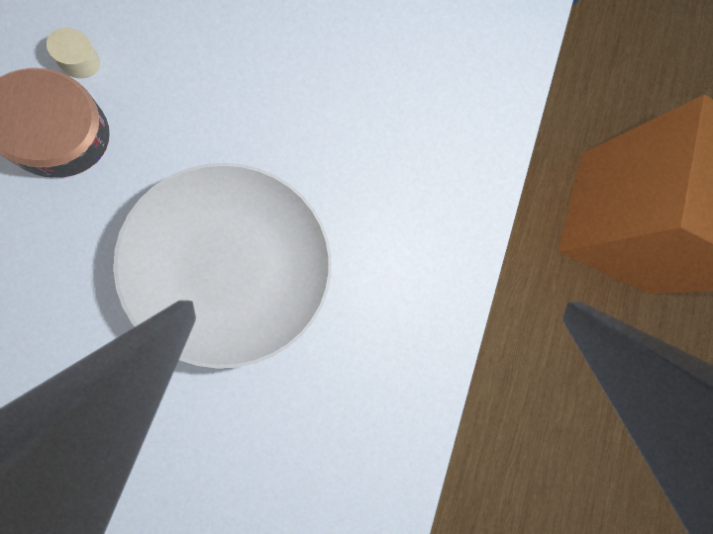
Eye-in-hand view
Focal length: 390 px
Measured at the fingertips, my distance to the cylinder at (73, 52) is 40 centimetres.
In the wrist camera image, pointing straight at the can at (50, 124) requires the gripper to move up.
You point straight at pixel (78, 327) after moving 24 centimetres to the left and 14 centimetres down.
The bowl at (226, 261) lies to the gripper's left.
The horizontal and vertical correction to target pixel (381, 505) is 2 centimetres to the right and 32 centimetres down.
The distance separating pixel (278, 38) from the fingertips is 40 centimetres.
Along where the gripper points, the separation between its tips and the can at (50, 124) is 24 centimetres.
With respect to the gripper tips, the lateral displacement of the can at (50, 124) is 25 centimetres to the left.
